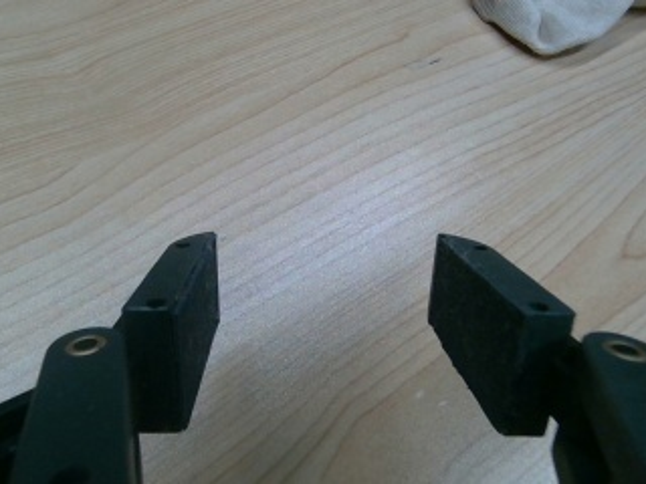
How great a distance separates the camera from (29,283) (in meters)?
0.12

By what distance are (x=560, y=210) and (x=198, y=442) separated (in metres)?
0.14

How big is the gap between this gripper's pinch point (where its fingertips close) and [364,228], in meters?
0.04

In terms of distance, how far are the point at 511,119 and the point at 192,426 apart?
0.17 metres

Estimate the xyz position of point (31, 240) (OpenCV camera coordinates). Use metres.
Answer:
(-0.094, 0.000, 0.132)

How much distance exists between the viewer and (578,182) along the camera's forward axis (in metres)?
0.17

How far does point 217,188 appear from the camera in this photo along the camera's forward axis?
0.15m

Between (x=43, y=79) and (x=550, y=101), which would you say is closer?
(x=43, y=79)

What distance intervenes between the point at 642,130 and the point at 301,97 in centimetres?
14.1

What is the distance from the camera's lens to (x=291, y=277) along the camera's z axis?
138mm

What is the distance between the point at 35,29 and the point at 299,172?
141 mm

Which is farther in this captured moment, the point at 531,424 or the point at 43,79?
the point at 43,79

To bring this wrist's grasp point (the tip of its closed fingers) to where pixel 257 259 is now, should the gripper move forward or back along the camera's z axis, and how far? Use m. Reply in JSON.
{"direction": "forward", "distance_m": 0.026}

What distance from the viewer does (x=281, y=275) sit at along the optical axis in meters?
0.14

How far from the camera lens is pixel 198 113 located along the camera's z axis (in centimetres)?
16.8

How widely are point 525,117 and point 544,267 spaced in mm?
70

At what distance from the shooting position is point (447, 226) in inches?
6.10

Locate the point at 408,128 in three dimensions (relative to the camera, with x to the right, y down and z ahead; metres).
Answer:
(0.033, -0.045, 0.177)

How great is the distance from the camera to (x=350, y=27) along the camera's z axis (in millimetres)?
207

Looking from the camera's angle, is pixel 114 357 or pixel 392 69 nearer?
pixel 114 357

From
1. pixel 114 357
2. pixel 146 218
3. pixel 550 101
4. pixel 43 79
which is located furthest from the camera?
pixel 550 101

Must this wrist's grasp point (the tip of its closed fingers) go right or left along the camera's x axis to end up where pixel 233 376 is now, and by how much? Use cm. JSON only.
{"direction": "left", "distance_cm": 2.4}

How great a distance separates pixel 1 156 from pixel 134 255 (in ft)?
0.22

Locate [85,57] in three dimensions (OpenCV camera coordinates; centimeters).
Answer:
(-10.1, -7.9, 17.8)

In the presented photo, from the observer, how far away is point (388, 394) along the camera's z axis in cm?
12.3

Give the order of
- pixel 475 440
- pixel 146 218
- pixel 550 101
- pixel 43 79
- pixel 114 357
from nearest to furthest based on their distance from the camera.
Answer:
pixel 114 357 < pixel 475 440 < pixel 146 218 < pixel 43 79 < pixel 550 101

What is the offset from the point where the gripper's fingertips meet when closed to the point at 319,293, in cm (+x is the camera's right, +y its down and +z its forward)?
(0.0, 0.8, 2.2)
